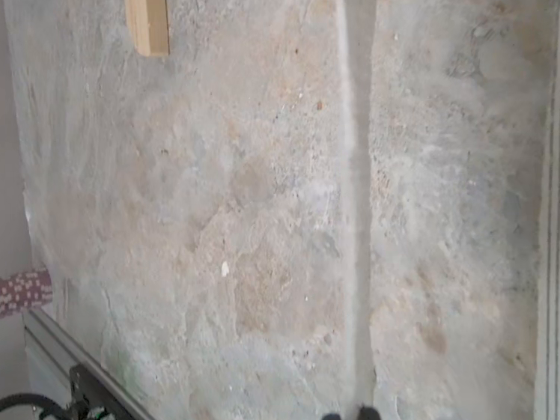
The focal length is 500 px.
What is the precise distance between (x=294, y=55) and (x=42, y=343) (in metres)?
0.56

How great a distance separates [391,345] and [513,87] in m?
0.10

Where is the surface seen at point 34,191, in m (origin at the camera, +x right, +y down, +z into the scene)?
(-0.262, -0.023, 0.588)

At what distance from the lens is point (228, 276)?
0.29m

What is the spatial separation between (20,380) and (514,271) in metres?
0.73

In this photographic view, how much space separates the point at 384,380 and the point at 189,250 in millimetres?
157

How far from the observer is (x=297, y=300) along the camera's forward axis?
0.24 m

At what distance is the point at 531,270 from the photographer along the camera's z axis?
147mm

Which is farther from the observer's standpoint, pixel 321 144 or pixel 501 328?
pixel 321 144

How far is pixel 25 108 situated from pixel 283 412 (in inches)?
17.54

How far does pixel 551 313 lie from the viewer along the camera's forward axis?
0.470 feet

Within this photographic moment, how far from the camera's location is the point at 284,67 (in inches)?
8.66

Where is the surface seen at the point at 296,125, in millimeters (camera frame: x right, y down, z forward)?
(8, -35, 222)

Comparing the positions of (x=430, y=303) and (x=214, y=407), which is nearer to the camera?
(x=430, y=303)

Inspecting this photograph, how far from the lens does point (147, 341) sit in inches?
15.76

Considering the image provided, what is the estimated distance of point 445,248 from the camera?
0.17 metres

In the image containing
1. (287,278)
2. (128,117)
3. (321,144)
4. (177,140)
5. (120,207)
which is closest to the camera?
(321,144)

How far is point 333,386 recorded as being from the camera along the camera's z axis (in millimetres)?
234

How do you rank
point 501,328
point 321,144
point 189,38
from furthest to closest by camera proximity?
1. point 189,38
2. point 321,144
3. point 501,328

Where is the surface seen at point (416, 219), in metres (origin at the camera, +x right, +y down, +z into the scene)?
(0.050, 0.003, 0.178)

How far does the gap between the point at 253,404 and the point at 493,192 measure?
7.60 inches

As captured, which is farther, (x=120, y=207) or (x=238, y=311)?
(x=120, y=207)

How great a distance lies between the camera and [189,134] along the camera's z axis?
30.0 cm
